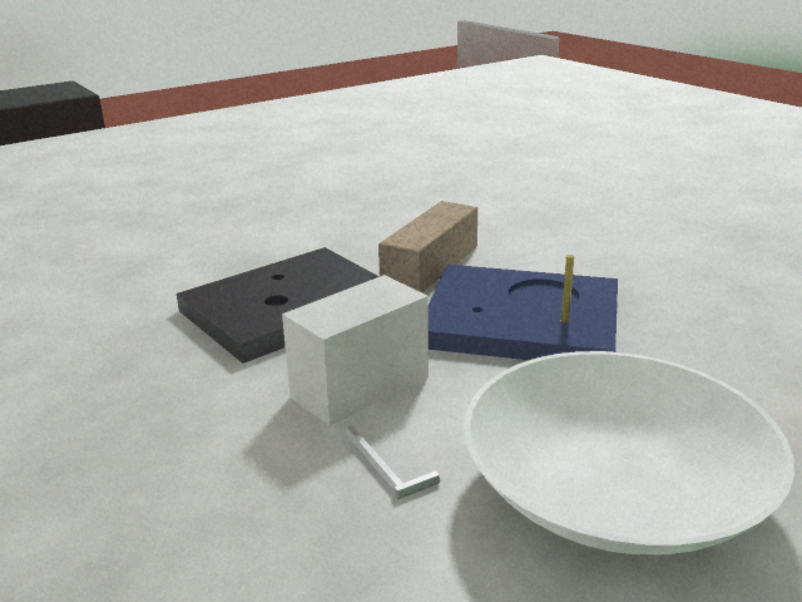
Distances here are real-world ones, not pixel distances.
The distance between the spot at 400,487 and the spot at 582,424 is 107 millimetres.
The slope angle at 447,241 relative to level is 90°.
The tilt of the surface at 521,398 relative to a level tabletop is 50°.
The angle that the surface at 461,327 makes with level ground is 1°.
